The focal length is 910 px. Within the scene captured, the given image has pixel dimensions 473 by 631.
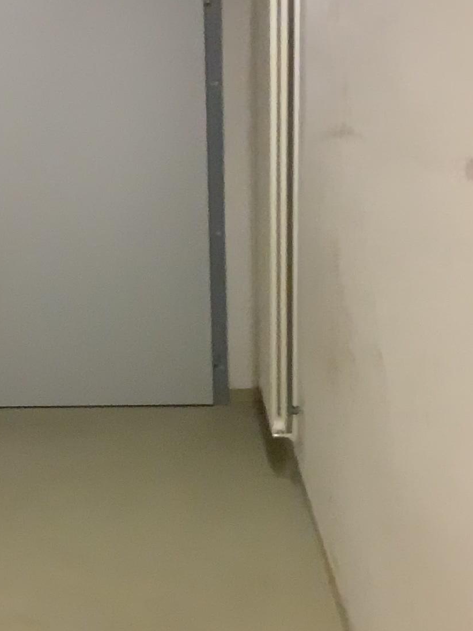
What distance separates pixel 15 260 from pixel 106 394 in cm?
77

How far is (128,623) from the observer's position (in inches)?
101

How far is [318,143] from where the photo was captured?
2731 millimetres

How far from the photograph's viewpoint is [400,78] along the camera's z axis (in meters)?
1.80

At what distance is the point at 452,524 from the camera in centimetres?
150

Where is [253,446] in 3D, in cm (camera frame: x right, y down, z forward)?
(7, 57, 392)

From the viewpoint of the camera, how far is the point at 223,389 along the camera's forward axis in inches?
174

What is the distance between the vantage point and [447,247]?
1501 millimetres

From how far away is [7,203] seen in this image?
4170 mm

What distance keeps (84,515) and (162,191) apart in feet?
5.21

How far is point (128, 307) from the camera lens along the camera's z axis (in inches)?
169

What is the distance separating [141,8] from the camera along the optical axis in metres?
3.96

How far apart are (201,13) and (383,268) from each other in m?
2.36

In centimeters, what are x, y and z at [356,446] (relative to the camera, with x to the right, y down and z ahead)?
(31, 34, 235)

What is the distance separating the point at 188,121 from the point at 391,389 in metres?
2.44

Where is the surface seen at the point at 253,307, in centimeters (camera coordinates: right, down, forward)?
(8, -4, 427)
